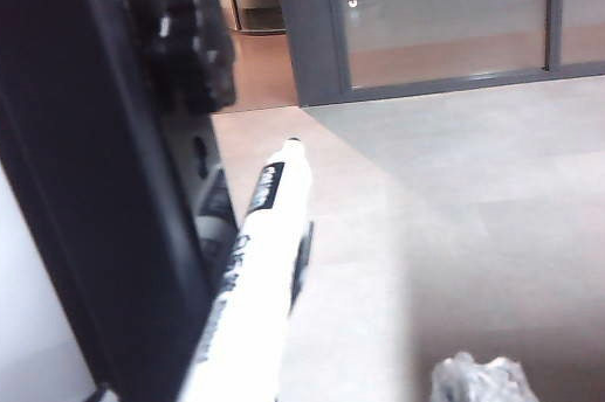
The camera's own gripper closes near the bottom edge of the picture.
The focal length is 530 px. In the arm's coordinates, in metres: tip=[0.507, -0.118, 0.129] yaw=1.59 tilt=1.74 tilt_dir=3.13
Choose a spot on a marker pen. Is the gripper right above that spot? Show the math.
Marker pen: pixel (255, 269)
Going straight down, the gripper lands at: (276, 390)
Error right in the image ~ -0.004 m
Error up in the image ~ 0.018 m
Image right, in the arm's axes = (cos(yaw), sin(yaw)) = (cos(1.59), sin(1.59)) = (-0.019, 1.000)
Image up, in the arm's axes = (-sin(yaw), cos(yaw)) = (-1.000, -0.019)
Move = error right * image right + error up * image up = -0.004 * (-0.019, 1.000) + 0.018 * (-1.000, -0.019) = (-0.018, -0.004) m
New position = tip + move = (0.507, -0.118) + (-0.018, -0.004) = (0.489, -0.122) m
Length of the move = sqrt((-0.018)**2 + (-0.004)**2) = 0.018 m
Lined up (within 0.02 m)? 0.018 < 0.02, so yes
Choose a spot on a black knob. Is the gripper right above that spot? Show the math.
Black knob: pixel (185, 39)
Going straight down, the gripper lands at: (276, 390)
Error right in the image ~ -0.006 m
Error up in the image ~ 0.014 m
Image right, in the arm's axes = (cos(yaw), sin(yaw)) = (cos(1.59), sin(1.59)) = (-0.019, 1.000)
Image up, in the arm's axes = (-sin(yaw), cos(yaw)) = (-1.000, -0.019)
Move = error right * image right + error up * image up = -0.006 * (-0.019, 1.000) + 0.014 * (-1.000, -0.019) = (-0.014, -0.006) m
New position = tip + move = (0.507, -0.118) + (-0.014, -0.006) = (0.493, -0.124) m
Length of the move = sqrt((-0.014)**2 + (-0.006)**2) = 0.015 m
Lined up (within 0.02 m)? 0.015 < 0.02, so yes
